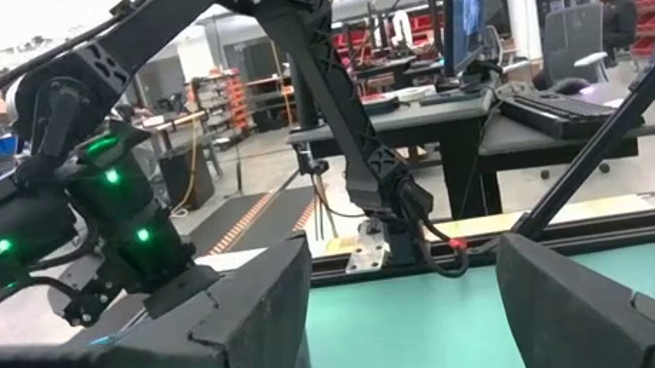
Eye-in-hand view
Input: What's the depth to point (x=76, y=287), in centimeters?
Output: 39.2 cm
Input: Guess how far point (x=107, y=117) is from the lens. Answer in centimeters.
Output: 38.3 cm
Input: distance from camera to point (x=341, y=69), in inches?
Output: 20.5 in
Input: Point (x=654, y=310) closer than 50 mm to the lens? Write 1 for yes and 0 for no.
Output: 0
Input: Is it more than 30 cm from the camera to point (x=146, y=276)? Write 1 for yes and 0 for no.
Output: 1
